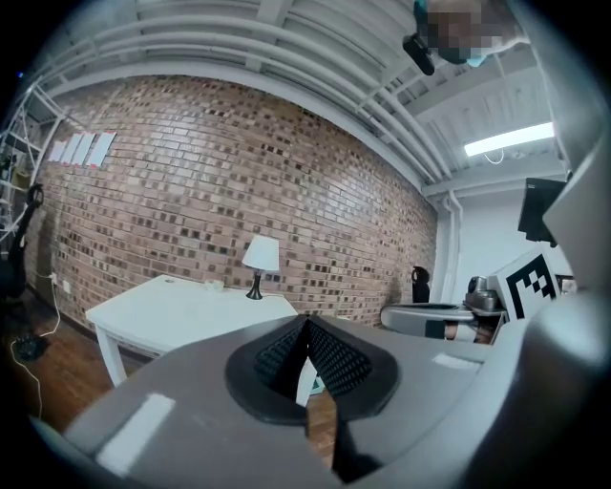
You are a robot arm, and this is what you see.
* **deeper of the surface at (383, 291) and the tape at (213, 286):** the surface at (383, 291)
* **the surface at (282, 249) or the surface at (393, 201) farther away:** the surface at (393, 201)
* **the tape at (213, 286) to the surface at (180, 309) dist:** 10.3in
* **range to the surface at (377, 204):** 54.1in
